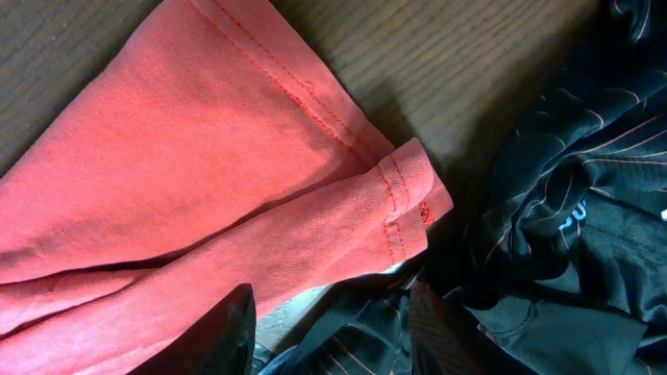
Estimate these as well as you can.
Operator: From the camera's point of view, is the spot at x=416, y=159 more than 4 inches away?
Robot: Yes.
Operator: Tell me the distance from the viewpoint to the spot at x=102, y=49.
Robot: Roughly 13.4 centimetres from the viewpoint.
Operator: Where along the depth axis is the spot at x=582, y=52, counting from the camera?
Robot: Approximately 14.7 centimetres.
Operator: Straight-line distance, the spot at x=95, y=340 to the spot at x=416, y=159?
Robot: Approximately 17.5 centimetres.
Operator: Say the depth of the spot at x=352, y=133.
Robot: About 14.7 centimetres from the camera.
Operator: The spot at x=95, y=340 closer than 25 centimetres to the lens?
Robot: Yes.
